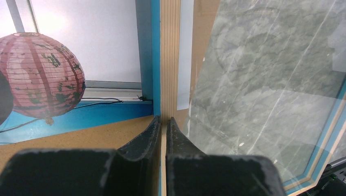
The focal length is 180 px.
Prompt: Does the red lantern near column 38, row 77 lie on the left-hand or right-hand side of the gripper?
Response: The answer is left.

